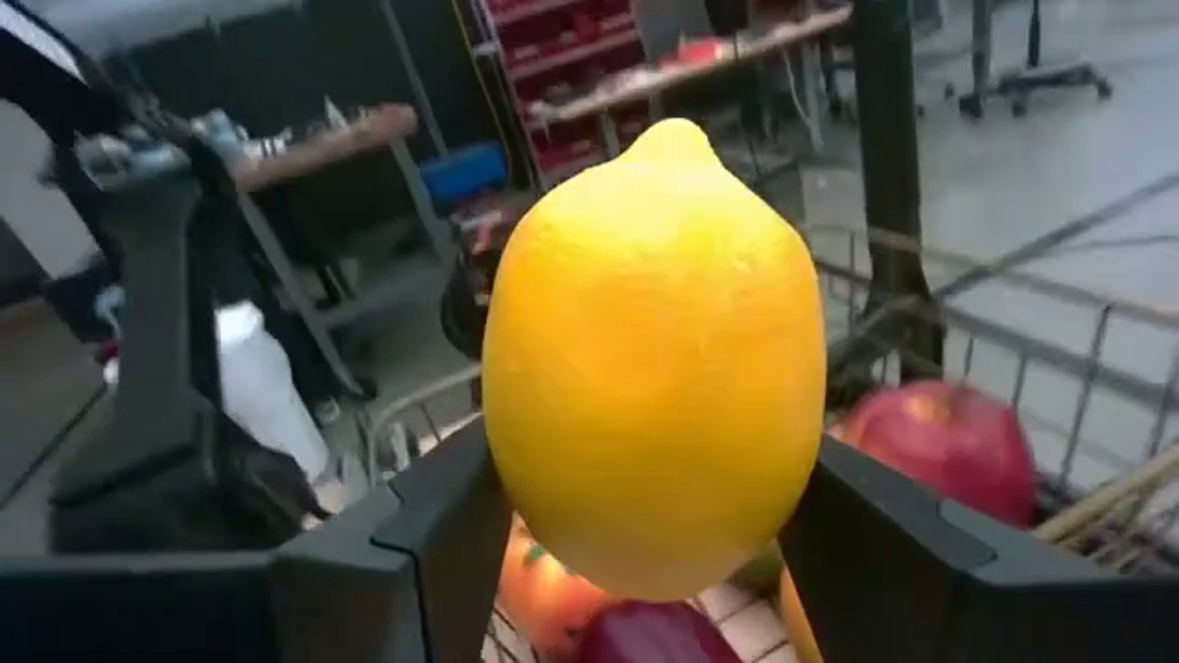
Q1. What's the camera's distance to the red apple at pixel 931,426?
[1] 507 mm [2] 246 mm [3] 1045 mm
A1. [2]

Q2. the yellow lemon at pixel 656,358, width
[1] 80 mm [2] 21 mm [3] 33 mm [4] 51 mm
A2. [4]

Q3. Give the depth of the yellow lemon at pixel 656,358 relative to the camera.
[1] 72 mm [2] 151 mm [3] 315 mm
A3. [1]

